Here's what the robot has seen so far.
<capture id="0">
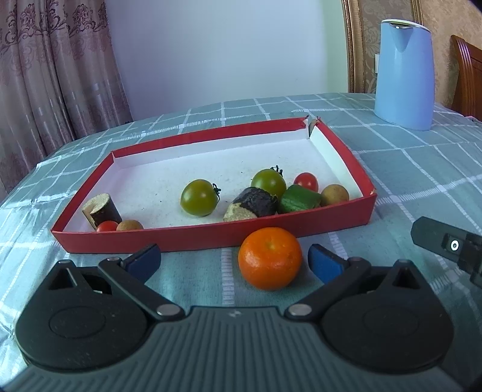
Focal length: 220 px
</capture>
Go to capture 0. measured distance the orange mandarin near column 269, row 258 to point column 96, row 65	1.35m.
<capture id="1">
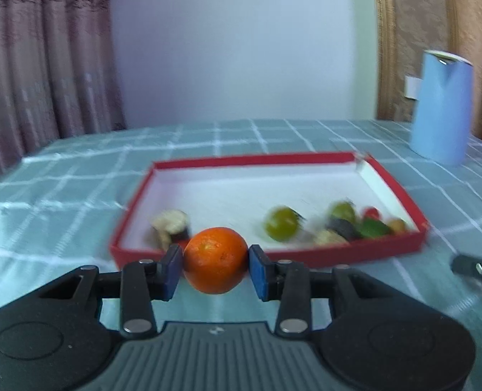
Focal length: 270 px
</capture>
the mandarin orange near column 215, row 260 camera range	0.12m.
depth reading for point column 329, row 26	0.91m.
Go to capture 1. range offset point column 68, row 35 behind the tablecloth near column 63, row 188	0.38m.
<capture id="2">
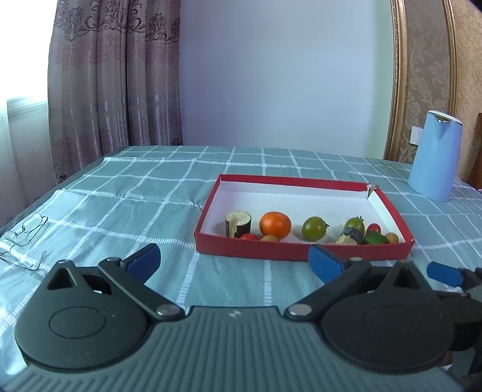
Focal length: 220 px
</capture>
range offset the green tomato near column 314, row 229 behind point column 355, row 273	0.21m.
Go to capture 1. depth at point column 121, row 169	0.43m.
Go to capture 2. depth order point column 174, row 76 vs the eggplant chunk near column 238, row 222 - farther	Point column 174, row 76.
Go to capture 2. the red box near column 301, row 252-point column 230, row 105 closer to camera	The red box near column 301, row 252.
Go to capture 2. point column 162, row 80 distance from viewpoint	1.18m.
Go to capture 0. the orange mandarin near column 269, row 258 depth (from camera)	0.14m.
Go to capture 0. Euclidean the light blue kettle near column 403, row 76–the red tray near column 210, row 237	0.46m.
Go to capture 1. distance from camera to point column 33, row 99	0.67m.
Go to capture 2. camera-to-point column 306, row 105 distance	1.09m.
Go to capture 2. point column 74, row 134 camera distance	0.75m.
